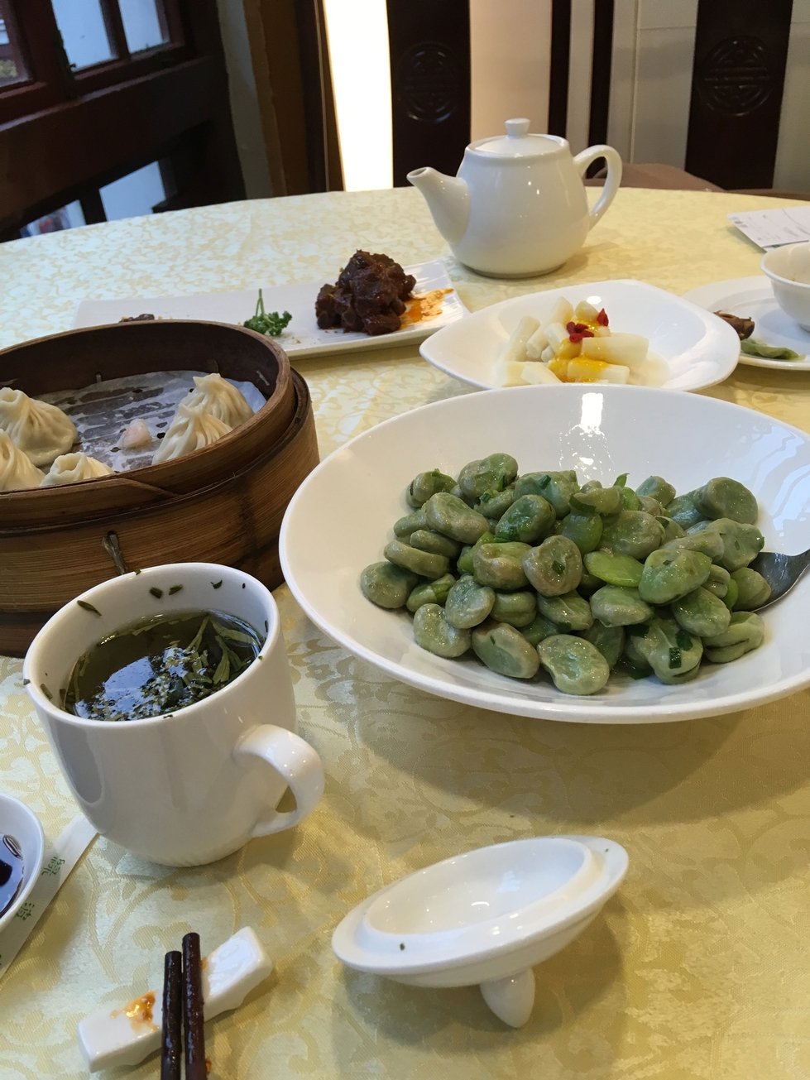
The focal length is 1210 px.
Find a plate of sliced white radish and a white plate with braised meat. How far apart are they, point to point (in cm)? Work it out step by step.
Plate of sliced white radish: pixel (587, 339), depth ≈ 70.3 cm
White plate with braised meat: pixel (301, 311), depth ≈ 85.1 cm
Offset in the image plane ≈ 18.5 cm
Depth offset = 85.1 - 70.3 = 14.8 cm
Distance = √(offset in the image plane² + depth offset²) = √(18.5² + 14.8²) = 23.7 cm
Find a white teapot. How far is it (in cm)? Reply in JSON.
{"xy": [517, 201], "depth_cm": 85.9}
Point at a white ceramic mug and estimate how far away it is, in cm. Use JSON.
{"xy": [187, 746], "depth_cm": 44.2}
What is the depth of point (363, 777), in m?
0.504
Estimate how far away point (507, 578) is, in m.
0.497
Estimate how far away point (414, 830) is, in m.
0.485
